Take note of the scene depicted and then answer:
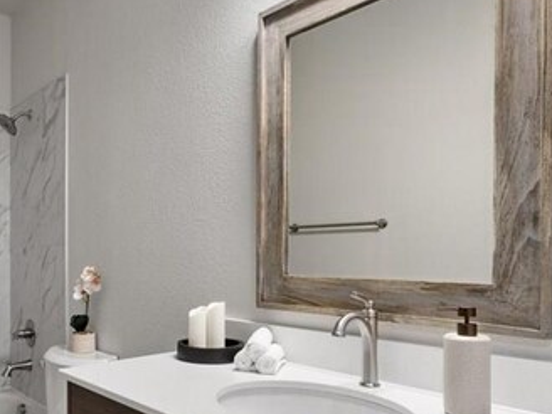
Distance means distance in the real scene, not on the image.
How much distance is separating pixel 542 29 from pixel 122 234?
5.04 ft

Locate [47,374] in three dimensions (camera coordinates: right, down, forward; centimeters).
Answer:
(-101, 74, 194)

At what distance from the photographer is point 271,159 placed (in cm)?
145

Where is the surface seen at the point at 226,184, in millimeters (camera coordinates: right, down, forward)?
(-169, -70, 1585)

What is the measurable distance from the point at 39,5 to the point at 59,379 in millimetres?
2082

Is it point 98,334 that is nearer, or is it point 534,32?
point 534,32

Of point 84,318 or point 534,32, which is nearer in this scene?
point 534,32

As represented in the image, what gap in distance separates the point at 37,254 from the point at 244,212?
63.6 inches

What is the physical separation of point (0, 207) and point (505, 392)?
9.34 ft

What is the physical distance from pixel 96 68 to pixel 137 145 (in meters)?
0.53

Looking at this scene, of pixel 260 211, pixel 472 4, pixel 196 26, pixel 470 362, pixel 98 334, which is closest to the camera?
pixel 470 362

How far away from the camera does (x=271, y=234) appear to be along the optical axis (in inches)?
56.1

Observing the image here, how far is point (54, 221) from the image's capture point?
7.87 ft

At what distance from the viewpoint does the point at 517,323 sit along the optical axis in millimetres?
1006

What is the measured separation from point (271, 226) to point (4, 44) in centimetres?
252

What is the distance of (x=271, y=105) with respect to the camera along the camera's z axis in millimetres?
1460

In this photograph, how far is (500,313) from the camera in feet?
3.37

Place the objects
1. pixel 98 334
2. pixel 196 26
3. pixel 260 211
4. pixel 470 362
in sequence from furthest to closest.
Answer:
pixel 98 334
pixel 196 26
pixel 260 211
pixel 470 362

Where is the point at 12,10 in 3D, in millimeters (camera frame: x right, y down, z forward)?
(-1637, -1216, 2897)

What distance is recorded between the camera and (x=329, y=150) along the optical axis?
137 centimetres

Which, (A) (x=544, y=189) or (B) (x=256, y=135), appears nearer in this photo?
(A) (x=544, y=189)

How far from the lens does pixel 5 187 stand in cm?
284

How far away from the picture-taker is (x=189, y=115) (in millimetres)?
1732
